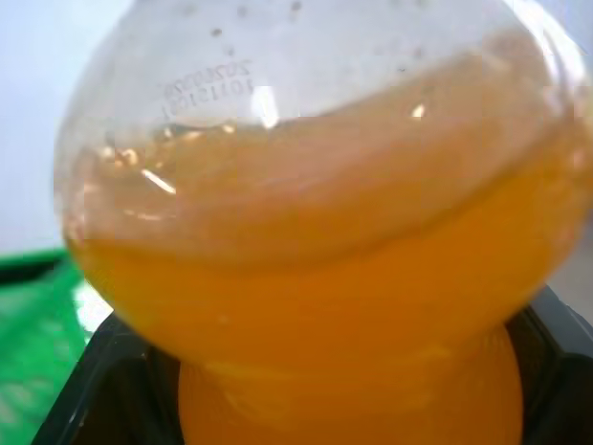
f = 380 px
Distance of the spot at (94, 368) from camera < 0.026 meters?
no
Give me the depth of the spot at (532, 433). Answer in meters.
approximately 0.063 meters
Let me know the depth of the spot at (489, 260). Answer in meters.
approximately 0.067 meters
How far away does the spot at (150, 373) sit from the point where this was shot (meters)?
approximately 0.066 meters
So how far away from us is the spot at (567, 356) in this picture (meters)?
approximately 0.061 meters
